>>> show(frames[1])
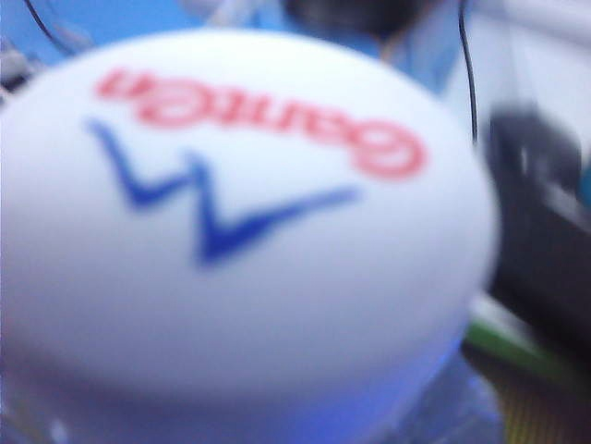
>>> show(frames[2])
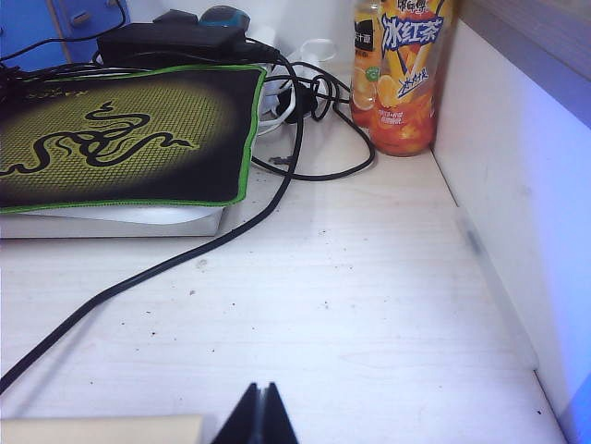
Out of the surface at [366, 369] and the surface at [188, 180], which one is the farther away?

The surface at [188, 180].

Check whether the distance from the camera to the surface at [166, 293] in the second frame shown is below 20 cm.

No.

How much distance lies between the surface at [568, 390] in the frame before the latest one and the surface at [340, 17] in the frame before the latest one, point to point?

21.9 cm.

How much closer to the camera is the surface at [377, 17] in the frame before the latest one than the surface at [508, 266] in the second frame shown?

7.6 cm.

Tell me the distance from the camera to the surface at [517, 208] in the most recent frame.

26.8 cm.

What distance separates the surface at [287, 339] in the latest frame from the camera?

26.5 cm.

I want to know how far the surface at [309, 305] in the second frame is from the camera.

28.5 cm.

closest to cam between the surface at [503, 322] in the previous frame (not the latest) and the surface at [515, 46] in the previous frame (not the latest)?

The surface at [503, 322] in the previous frame (not the latest).

